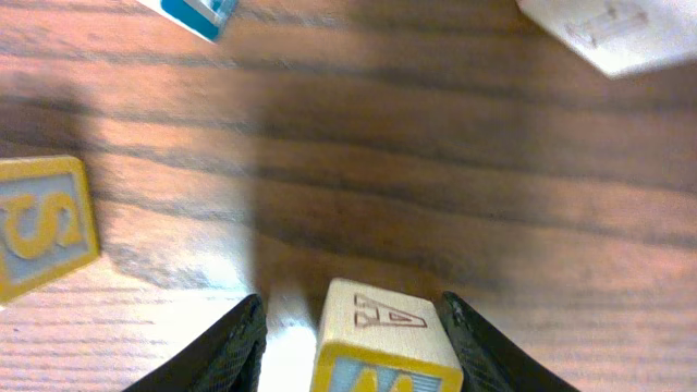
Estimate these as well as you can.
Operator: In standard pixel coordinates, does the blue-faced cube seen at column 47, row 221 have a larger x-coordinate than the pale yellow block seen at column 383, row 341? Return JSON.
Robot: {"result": "no"}
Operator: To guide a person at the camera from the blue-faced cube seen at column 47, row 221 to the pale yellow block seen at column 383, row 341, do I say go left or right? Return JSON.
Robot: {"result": "right"}
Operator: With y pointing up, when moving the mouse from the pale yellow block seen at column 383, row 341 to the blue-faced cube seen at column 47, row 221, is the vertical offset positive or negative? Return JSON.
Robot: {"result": "positive"}
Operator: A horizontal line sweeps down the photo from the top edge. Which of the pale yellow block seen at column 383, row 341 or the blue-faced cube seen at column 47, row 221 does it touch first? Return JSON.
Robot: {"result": "the blue-faced cube"}
